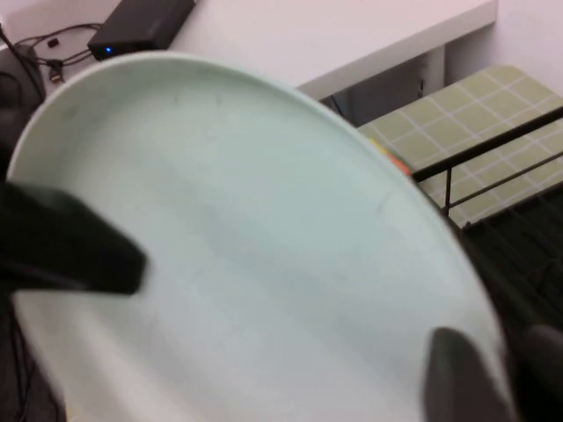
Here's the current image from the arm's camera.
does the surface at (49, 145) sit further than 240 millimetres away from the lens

No

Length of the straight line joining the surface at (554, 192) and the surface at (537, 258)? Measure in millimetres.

81 millimetres

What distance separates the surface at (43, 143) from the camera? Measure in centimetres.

17.0 centimetres

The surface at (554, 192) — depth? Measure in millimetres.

488 millimetres

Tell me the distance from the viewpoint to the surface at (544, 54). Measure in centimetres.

64.3 centimetres

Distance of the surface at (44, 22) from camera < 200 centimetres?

Yes

